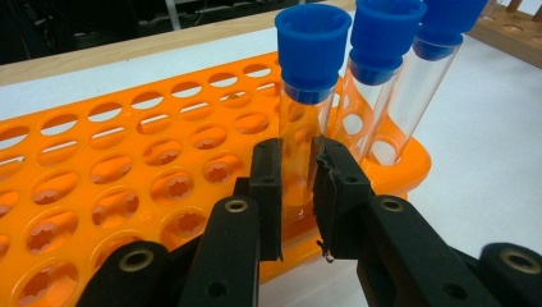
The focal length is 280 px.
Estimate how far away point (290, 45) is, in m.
0.05
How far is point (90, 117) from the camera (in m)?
0.15
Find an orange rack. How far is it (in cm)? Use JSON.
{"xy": [123, 161], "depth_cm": 12.7}
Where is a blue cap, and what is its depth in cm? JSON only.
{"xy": [313, 24], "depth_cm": 5.7}
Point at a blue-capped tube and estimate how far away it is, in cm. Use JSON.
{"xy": [450, 17], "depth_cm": 7.5}
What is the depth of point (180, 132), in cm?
13.7
